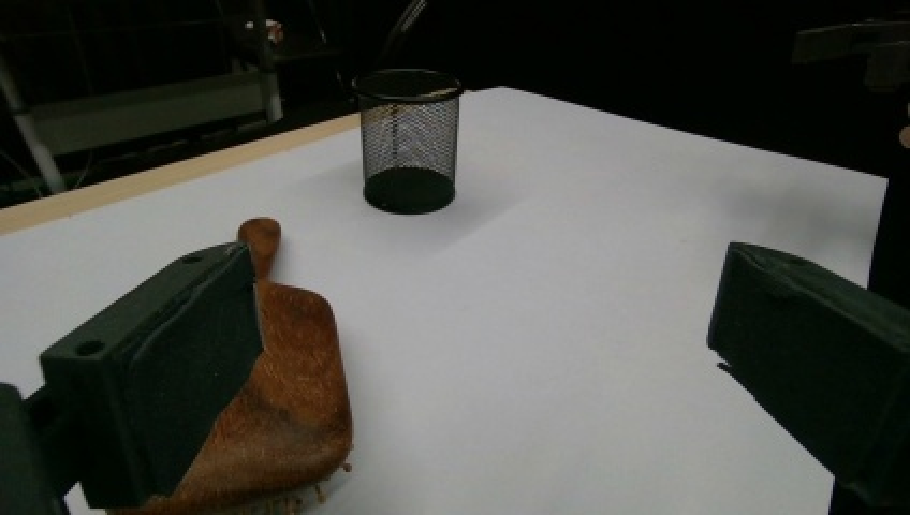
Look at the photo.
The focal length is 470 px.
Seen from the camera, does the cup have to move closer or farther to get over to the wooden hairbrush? closer
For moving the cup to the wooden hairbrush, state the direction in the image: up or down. down
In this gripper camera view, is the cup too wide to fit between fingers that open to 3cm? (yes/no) yes
